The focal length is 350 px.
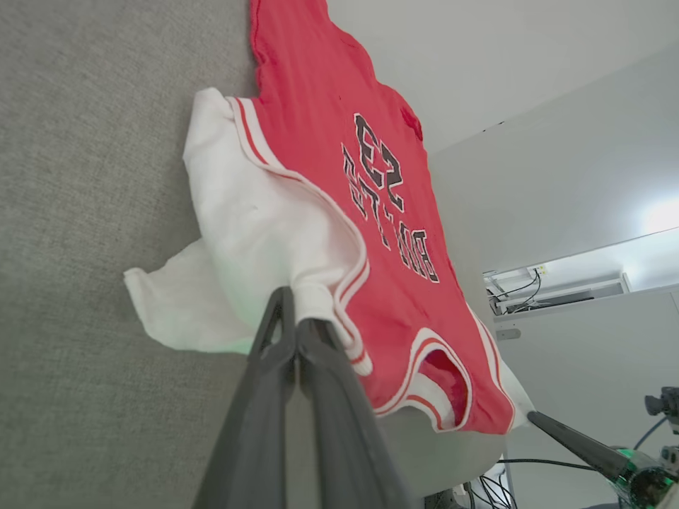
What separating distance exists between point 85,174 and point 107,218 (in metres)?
0.020

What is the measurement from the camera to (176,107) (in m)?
0.171

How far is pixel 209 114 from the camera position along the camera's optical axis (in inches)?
6.65

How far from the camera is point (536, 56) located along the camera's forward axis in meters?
0.653

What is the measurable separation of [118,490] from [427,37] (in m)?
0.694

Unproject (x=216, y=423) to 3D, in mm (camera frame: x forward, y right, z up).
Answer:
(168, -61, -84)

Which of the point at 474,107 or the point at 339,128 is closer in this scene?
the point at 339,128

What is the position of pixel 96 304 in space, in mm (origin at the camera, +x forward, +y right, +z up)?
(130, -98, -21)

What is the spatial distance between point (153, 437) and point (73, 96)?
0.153 m

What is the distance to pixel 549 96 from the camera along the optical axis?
74.8 cm

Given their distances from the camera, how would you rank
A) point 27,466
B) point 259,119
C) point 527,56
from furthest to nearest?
point 527,56 → point 259,119 → point 27,466

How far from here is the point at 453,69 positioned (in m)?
0.658

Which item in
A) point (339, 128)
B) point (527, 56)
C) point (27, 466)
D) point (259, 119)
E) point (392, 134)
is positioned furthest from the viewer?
point (527, 56)

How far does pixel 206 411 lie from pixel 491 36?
2.310ft

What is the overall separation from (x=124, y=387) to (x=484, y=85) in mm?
779

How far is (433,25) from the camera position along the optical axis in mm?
571

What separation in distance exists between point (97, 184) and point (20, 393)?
0.276 feet

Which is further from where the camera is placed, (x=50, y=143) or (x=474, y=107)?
(x=474, y=107)

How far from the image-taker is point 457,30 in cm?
58.5

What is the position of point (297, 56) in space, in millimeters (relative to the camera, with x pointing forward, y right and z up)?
(249, -31, 145)

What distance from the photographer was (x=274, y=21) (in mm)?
243

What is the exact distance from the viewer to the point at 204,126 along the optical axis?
0.165 meters

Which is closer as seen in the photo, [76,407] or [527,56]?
[76,407]
